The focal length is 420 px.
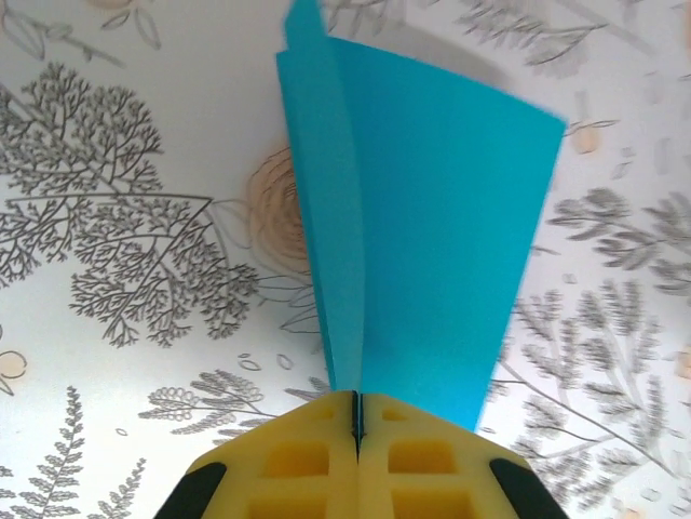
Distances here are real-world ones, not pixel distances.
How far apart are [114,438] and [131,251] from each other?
0.053 metres

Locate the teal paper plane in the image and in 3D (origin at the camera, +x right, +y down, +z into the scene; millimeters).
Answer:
[432,216], at (26, -14, 133)

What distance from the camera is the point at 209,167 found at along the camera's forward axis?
11.7cm

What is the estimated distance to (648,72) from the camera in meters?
0.149

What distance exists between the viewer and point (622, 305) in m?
0.155

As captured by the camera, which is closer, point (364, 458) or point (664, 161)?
point (364, 458)

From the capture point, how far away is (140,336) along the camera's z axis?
11.7 centimetres

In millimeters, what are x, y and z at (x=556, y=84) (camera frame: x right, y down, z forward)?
(70, -59, 141)

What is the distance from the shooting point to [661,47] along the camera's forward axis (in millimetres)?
149

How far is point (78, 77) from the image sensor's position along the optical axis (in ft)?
0.354

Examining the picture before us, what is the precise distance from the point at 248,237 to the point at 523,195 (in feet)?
0.298

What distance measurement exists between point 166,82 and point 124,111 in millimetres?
14

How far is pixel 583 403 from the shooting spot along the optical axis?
15.5 centimetres

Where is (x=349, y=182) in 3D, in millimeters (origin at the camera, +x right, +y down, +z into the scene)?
(0, -23, 127)

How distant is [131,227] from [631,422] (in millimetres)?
189

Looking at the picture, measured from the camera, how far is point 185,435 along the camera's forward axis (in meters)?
0.122

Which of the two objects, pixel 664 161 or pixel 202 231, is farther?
pixel 664 161

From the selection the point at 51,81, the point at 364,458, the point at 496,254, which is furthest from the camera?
the point at 496,254
